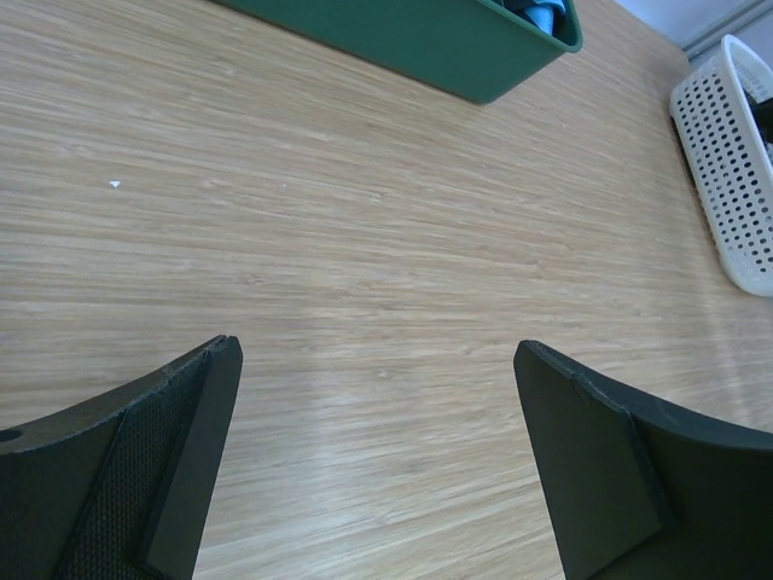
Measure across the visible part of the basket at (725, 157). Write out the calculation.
Actual span ≈ 27.1 cm
Edge pixels: (721, 44), (721, 261)
Span in pixels = 261 − 44 = 217 px
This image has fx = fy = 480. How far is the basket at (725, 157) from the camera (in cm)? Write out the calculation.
Depth = focal length × actual span ÷ span in pixels = 480 × 27.1 ÷ 217 = 59.9 cm
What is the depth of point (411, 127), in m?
0.336
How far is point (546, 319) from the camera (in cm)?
36.2
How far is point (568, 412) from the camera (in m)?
0.109
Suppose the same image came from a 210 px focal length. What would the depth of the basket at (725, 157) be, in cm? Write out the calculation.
Depth = focal length × actual span ÷ span in pixels = 210 × 27.1 ÷ 217 = 26.2 cm
